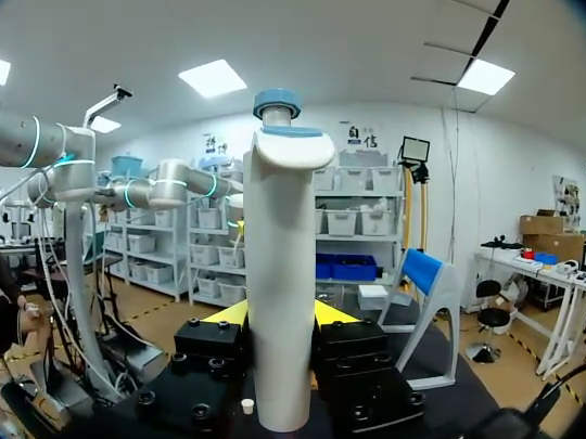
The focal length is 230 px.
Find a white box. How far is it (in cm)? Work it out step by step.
Position in the image: (341, 220)
Edge pixels: (328, 223), (355, 223)
Size in the image = 355 − 328 = 27 px
Actual size ≈ 25.1 cm
Depth = focal length × actual size ÷ size in the image = 230 × 25.1 ÷ 27 = 213.8 cm
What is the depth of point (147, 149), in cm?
350.5
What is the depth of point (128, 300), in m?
2.340
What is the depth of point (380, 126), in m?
2.510
